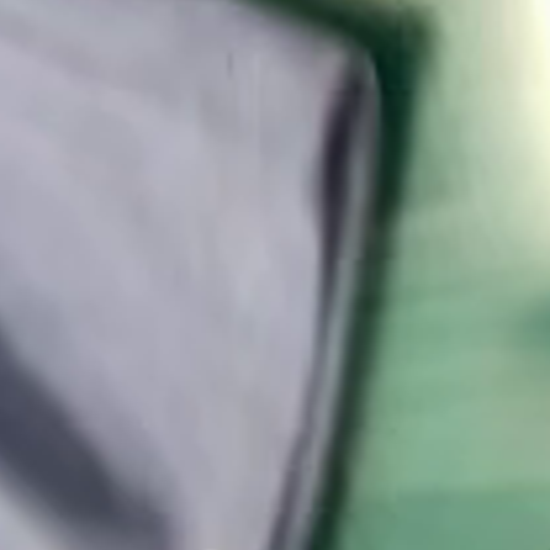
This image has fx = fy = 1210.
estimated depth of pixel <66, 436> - 23.7 cm.
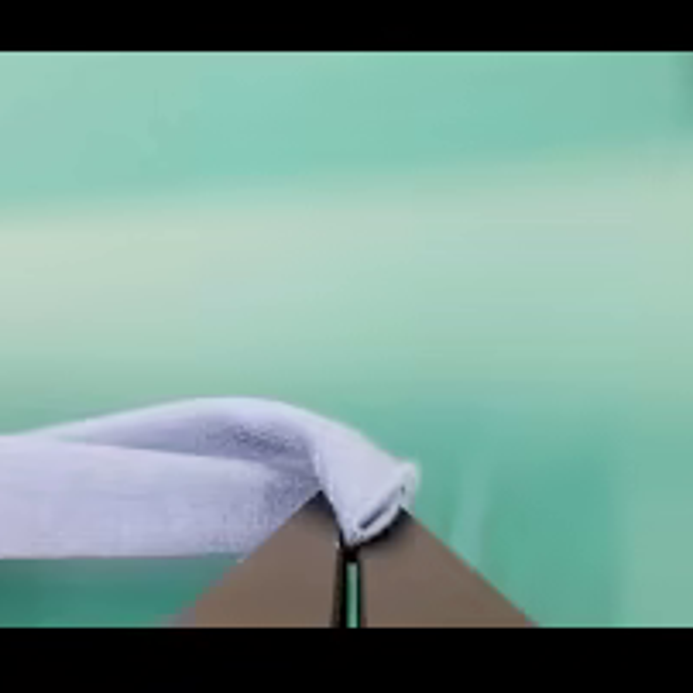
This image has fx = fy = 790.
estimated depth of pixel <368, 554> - 13.2 cm.
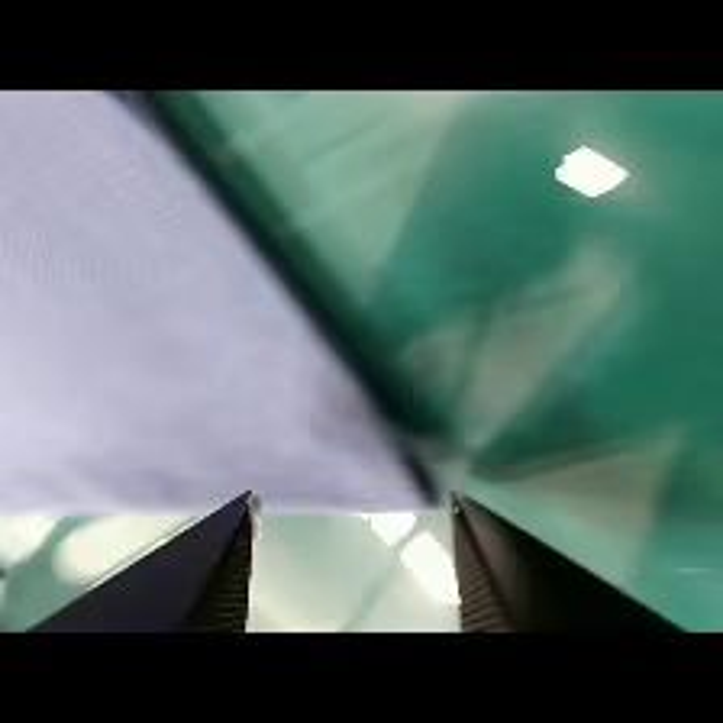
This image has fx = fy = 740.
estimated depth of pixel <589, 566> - 16.6 cm.
